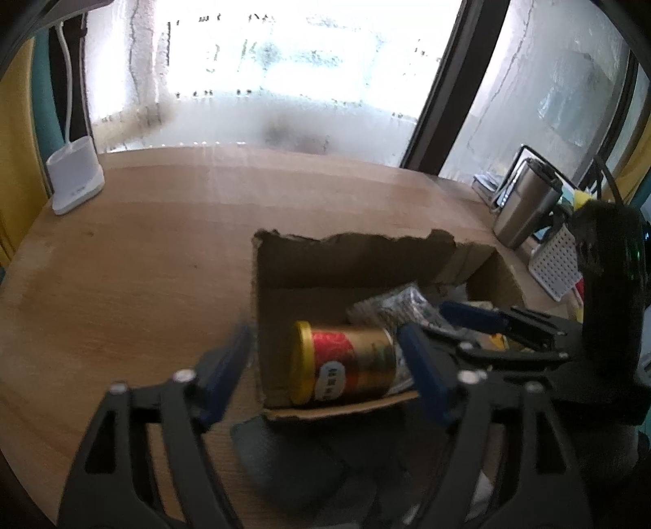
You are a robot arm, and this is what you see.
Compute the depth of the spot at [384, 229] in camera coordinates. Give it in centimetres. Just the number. 32.2
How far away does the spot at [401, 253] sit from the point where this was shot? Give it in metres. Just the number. 0.215
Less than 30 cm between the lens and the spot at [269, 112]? no
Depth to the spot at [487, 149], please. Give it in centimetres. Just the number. 46.6
